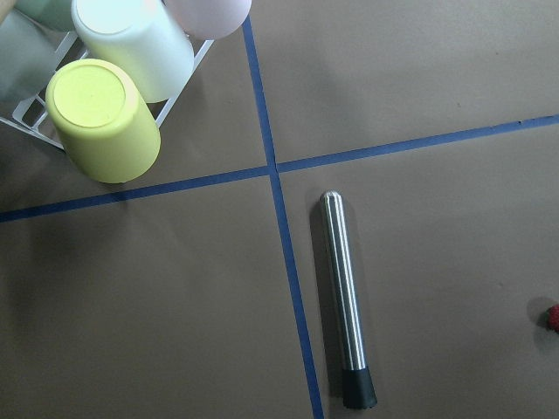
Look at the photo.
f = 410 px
Prompt: How far into the scene is the spot at (x=225, y=116), counting from the camera, in cm? Number only.
Response: 42.2

Prompt: How far is it from the spot at (x=494, y=333) over to the spot at (x=225, y=116), in cm? Number only.
Response: 35.0

Prompt: Measure how far the spot at (x=37, y=12) and the spot at (x=176, y=206) are from each other. Answer in cm. Number only.
Response: 19.9

Prompt: Depth of the spot at (x=401, y=113) from the viewer, in cm? Number only.
Response: 42.5

Prompt: distance from camera to the spot at (x=494, y=333), in cm? Number only.
Response: 40.6

Prompt: Tell me if the spot at (x=37, y=12) is farther away than the spot at (x=42, y=132).
Response: nope

Prompt: camera to the spot at (x=176, y=206) distance pls
Answer in cm. Number only.
Response: 41.3

Prompt: Along the viewing direction, how far away is the spot at (x=330, y=85), in cm? Number only.
Response: 42.6

